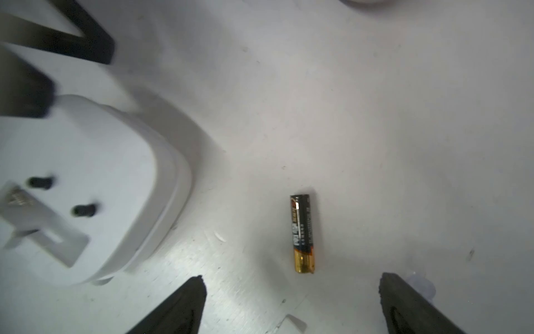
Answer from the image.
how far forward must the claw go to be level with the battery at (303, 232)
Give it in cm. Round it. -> 4 cm
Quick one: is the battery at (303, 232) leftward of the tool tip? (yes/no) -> No
